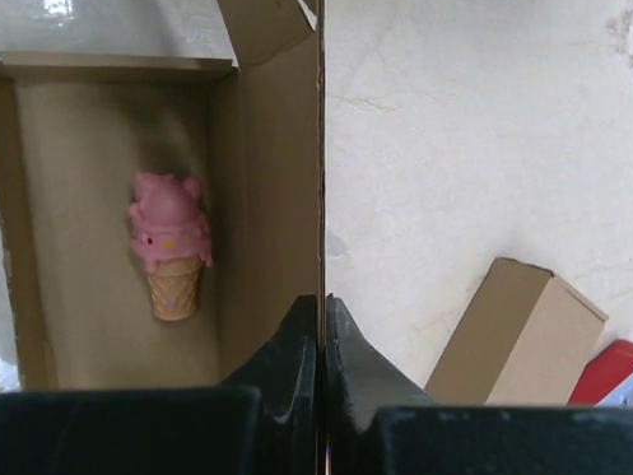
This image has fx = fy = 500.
To separate the pink ice-cream toy from the gripper, is it good advice to move the pink ice-cream toy toward the camera image's right?
Answer:
No
Scanning the gripper right-to-left across the camera view, does it line up with the pink ice-cream toy after or before crossing where it is now?
Answer:
After
Scanning sideways across the image, starting from which edge, left or right, would the cardboard box at (x=521, y=345) turn up sooner?
Answer:
Right
